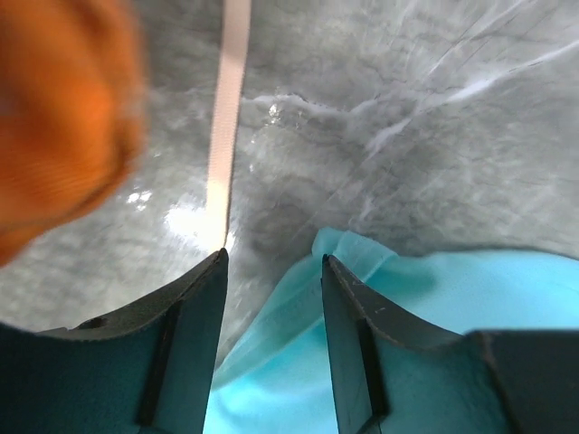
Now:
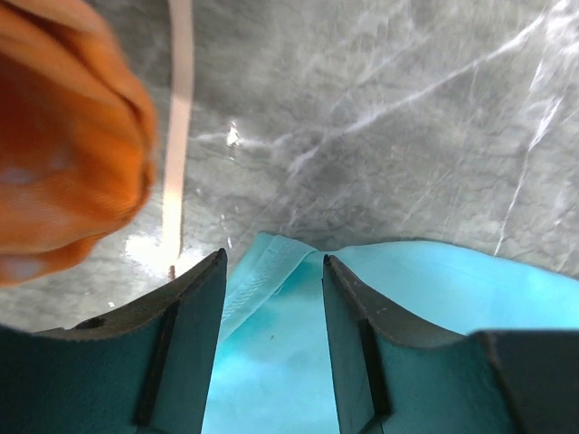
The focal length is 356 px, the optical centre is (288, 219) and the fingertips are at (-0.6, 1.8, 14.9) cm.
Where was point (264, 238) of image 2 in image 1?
[330, 233]
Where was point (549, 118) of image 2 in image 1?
out of view
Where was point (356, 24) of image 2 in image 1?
out of view
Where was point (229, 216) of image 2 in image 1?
[287, 201]
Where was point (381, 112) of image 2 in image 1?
[501, 75]
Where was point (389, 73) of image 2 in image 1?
[521, 19]
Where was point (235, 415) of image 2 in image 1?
[277, 432]
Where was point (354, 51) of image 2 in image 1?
out of view
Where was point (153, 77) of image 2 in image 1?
[202, 18]
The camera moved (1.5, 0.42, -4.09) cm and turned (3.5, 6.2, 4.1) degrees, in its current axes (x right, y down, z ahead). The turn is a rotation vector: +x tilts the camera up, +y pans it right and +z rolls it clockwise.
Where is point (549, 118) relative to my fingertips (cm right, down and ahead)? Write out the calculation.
In image 1: out of view, so can't triangulate
Estimated depth ≈ 20.3 cm
Right of the camera ≈ 15.2 cm
Down from the camera ≈ -5.8 cm
Offset = (right, down, depth) - fingertips = (15.2, -5.8, 20.3) - (-0.6, 1.8, 14.9) = (15.8, -7.6, 5.4) cm
Between the fingers? no
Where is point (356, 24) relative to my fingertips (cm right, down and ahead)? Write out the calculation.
In image 1: out of view, so can't triangulate
Estimated depth ≈ 18.5 cm
Right of the camera = (x - centre x) · depth / focal length = (356 - 288) · 18.5 / 356 = 3.5 cm
Down from the camera = (y - centre y) · depth / focal length = (24 - 219) · 18.5 / 356 = -10.1 cm
Offset = (right, down, depth) - fingertips = (3.5, -10.1, 18.5) - (-0.6, 1.8, 14.9) = (4.1, -11.9, 3.6) cm
Between the fingers? no
